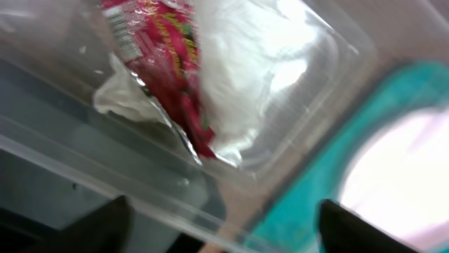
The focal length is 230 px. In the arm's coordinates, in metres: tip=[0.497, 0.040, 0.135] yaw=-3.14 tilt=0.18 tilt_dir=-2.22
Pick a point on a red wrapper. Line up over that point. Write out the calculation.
Red wrapper: at (151, 27)
Spot straight below the gripper: (212, 138)
Gap right in the image: about -0.039 m
Gap up in the image: about 0.077 m
Image right, in the arm's axes = (cos(yaw), sin(yaw)) = (cos(-3.14), sin(-3.14)) = (-1.000, -0.002)
Image up, in the arm's axes = (-sin(yaw), cos(yaw)) = (0.002, -1.000)
Move = gap right * image right + gap up * image up = -0.039 * (-1.000, -0.002) + 0.077 * (0.002, -1.000) = (0.039, -0.077) m
Goal = tip + move = (0.497, 0.040) + (0.039, -0.077) = (0.536, -0.037) m
Length of the move = sqrt(0.039^2 + (-0.077)^2) = 0.086 m
Lined up before the move (within 0.02 m)? 0.086 >= 0.02, so no
